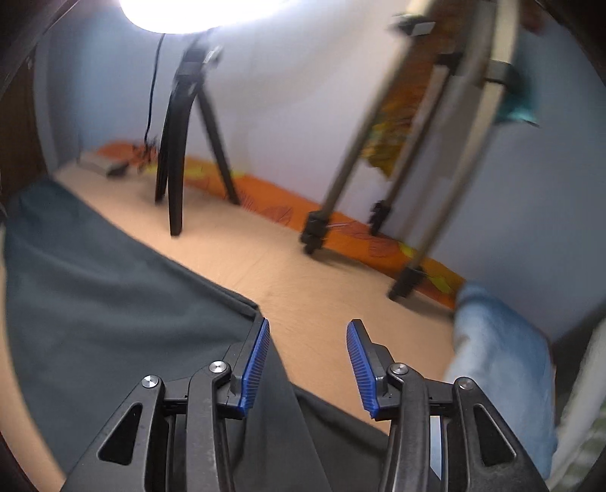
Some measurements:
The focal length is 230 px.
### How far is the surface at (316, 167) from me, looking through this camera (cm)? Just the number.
26.4

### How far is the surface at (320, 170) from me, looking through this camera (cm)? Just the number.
26.5

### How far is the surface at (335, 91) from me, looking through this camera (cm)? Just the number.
19.1

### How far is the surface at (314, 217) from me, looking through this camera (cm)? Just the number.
20.5

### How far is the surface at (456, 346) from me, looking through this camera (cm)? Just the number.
20.3

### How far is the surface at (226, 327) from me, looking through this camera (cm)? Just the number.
17.0

